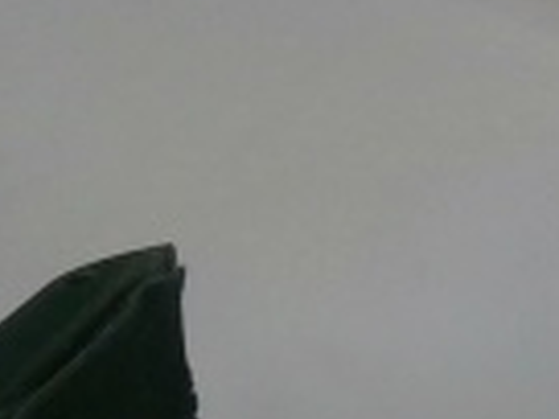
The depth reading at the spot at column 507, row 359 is 178 mm.
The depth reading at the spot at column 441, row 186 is 223 mm.
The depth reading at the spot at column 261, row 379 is 190 mm.
